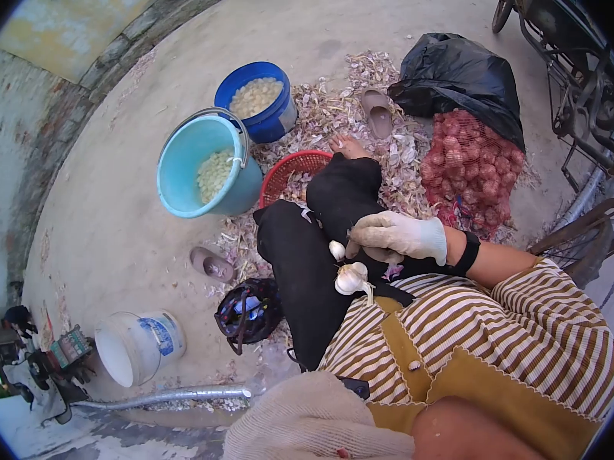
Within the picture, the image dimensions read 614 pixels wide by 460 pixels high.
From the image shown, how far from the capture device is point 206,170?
84.0 centimetres

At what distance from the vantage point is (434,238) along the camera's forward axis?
0.27 meters

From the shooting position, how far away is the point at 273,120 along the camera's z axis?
71.1cm

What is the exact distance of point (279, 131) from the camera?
790 millimetres

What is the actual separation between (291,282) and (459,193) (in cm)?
65.9

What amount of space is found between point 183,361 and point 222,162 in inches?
37.95

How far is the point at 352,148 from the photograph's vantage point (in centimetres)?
77.0

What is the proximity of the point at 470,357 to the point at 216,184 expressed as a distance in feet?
2.93

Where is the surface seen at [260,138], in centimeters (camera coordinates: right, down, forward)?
(-16.9, -33.9, 81.6)

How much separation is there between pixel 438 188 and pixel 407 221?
59.1 centimetres

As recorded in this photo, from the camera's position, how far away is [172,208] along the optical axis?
635 millimetres

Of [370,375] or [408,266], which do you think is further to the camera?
[408,266]

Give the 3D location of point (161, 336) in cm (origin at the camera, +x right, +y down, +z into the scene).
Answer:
(-60.5, 44.5, 78.1)

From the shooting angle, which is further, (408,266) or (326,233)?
(326,233)

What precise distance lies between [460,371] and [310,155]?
2.454 feet

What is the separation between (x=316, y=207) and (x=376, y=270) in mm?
164

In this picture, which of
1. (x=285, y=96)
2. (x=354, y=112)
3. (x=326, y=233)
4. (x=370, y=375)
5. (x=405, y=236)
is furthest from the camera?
(x=354, y=112)

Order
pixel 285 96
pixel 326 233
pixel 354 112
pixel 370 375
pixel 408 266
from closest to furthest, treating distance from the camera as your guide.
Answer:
1. pixel 370 375
2. pixel 408 266
3. pixel 326 233
4. pixel 285 96
5. pixel 354 112

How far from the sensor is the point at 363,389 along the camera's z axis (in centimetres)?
17.1

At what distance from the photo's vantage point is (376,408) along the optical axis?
16.3 cm

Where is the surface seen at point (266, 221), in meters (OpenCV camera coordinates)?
(-0.077, -0.016, 0.449)

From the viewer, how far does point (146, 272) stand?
0.99m
